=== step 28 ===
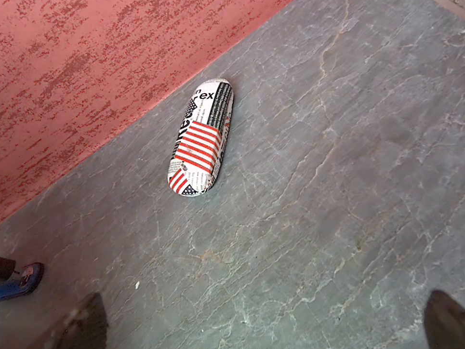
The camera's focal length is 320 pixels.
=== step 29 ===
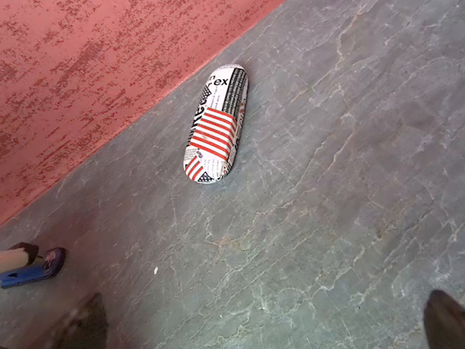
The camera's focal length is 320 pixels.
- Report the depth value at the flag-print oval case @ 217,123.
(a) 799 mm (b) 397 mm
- (b) 397 mm
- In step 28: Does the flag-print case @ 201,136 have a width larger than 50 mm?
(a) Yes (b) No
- (a) Yes
